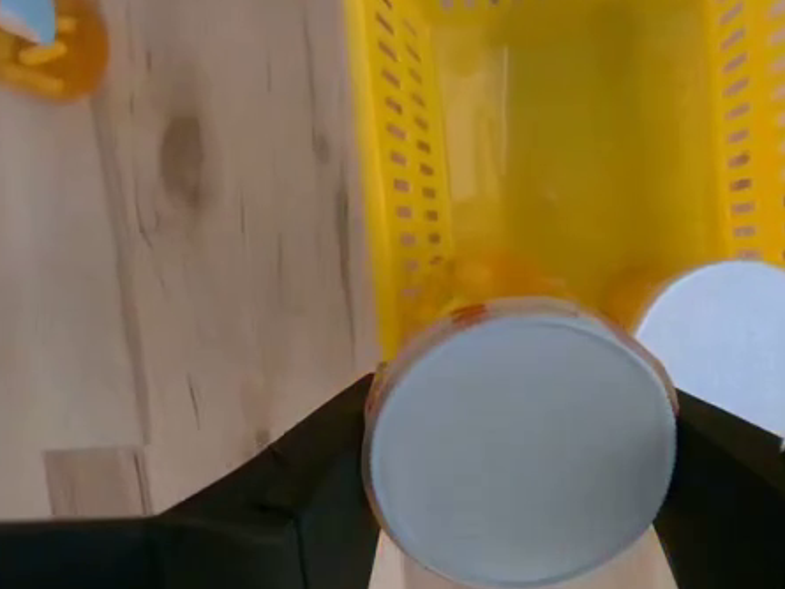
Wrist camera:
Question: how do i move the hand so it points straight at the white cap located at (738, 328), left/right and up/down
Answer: Right: 4.8 cm, up: 0.6 cm

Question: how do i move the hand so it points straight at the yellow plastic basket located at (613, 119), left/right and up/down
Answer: Right: 3.7 cm, up: 4.5 cm

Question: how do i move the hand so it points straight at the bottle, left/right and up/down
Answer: Left: 13.9 cm, up: 7.0 cm

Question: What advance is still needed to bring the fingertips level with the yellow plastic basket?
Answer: 9.8 cm

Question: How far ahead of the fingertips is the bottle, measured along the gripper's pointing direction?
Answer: 7.9 cm

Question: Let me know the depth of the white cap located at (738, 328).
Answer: 12.2 cm

